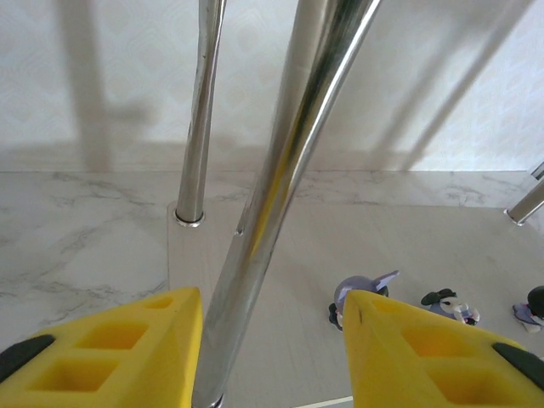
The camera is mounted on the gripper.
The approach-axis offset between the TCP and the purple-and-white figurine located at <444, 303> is 0.143 m.
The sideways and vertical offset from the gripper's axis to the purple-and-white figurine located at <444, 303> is 0.150 m right and 0.148 m down.
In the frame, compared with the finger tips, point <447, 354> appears lower.
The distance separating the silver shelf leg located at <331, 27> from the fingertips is 0.072 m.
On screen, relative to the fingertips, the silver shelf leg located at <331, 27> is higher.
